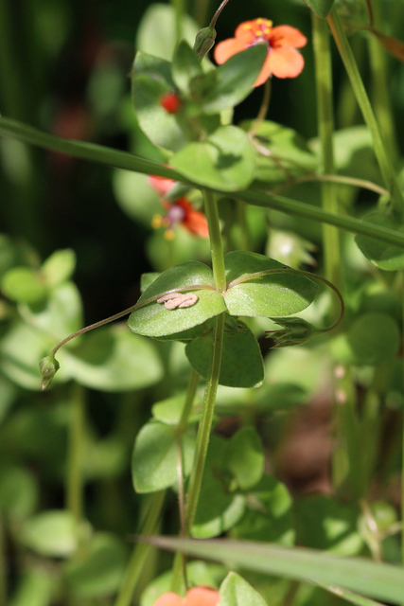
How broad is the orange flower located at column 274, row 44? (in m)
0.012
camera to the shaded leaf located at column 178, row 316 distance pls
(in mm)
116
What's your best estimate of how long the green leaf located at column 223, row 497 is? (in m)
0.015
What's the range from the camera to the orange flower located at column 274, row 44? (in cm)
13.9
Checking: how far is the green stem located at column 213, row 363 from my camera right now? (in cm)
11.8
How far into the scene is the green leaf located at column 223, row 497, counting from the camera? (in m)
0.143
